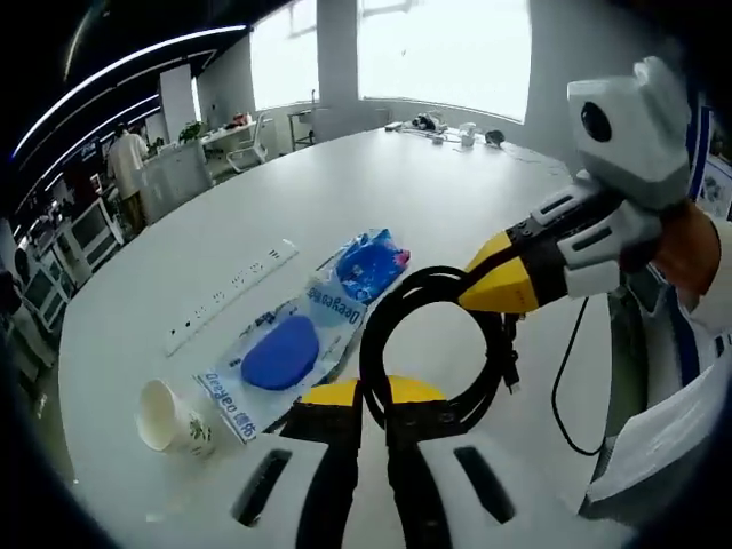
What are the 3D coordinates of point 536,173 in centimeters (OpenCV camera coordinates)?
(72.6, -43.8, 82.0)

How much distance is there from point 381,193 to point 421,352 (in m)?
0.425

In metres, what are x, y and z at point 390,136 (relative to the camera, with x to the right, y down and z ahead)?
(0.092, -0.709, 1.119)

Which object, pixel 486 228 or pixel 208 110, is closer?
pixel 486 228

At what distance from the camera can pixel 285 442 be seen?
2.06 inches

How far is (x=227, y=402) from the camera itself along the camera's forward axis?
0.652 feet

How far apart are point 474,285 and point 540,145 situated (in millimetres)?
2137

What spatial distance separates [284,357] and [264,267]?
18.9cm

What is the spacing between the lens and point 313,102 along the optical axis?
2.480 metres

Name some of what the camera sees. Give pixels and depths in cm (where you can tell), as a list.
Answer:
- blue packet [372, 263]: 37.0 cm
- white table [378, 183]: 62.7 cm
- clear packet [280, 355]

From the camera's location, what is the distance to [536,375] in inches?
9.09

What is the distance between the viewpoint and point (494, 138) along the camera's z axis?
1126 millimetres

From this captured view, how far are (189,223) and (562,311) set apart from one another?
0.884 m

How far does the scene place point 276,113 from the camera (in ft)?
9.708

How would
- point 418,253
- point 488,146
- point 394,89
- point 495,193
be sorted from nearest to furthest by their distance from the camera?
point 418,253 → point 495,193 → point 488,146 → point 394,89

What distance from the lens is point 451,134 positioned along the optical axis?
1.235 meters

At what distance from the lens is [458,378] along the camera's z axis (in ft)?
0.799

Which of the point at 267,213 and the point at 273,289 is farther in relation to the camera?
the point at 267,213
